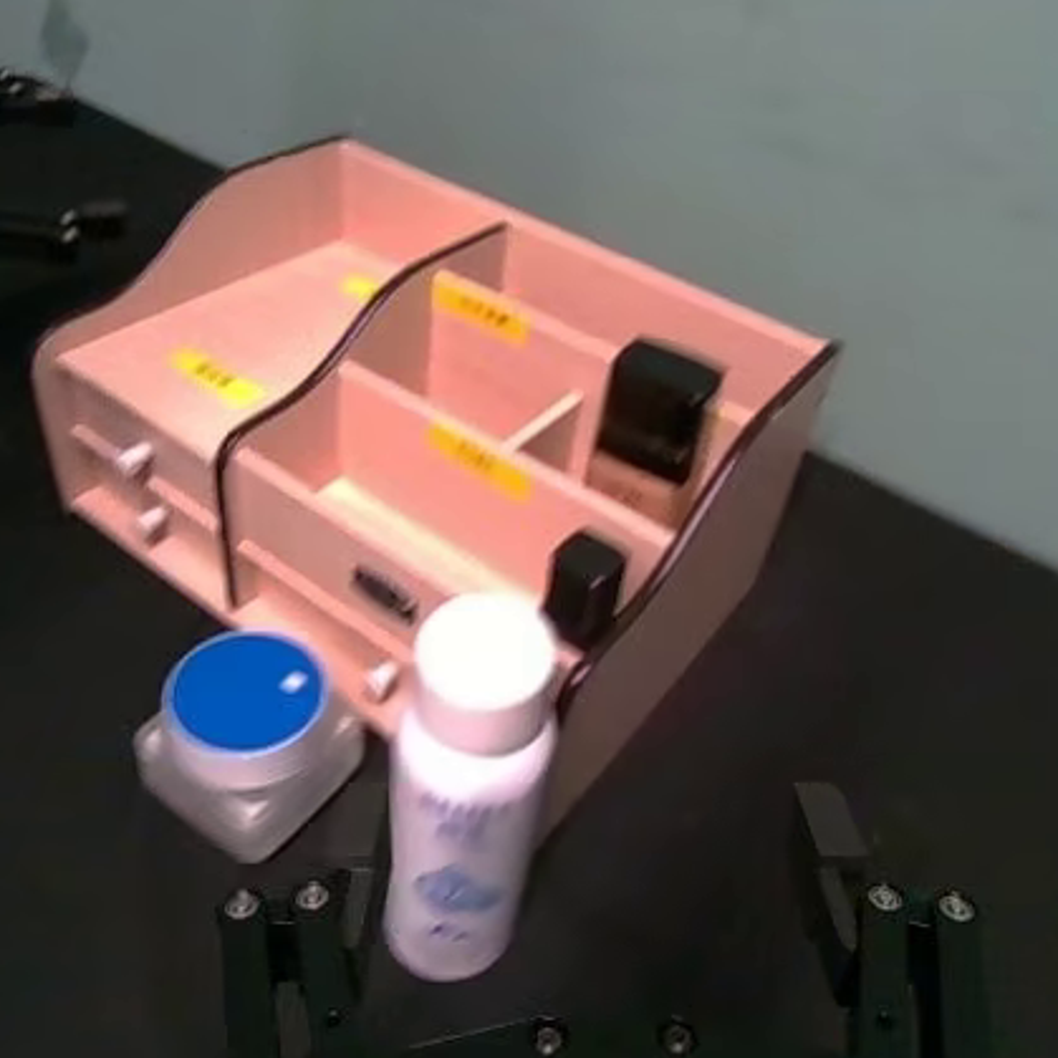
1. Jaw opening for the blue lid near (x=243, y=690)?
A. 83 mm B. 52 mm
B.
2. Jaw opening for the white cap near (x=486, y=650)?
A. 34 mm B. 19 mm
A.
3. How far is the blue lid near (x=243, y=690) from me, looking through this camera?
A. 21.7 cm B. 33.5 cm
B.
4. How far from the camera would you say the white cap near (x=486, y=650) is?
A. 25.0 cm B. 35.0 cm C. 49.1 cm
A.
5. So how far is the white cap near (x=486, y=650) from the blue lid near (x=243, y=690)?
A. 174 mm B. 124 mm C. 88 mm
B.
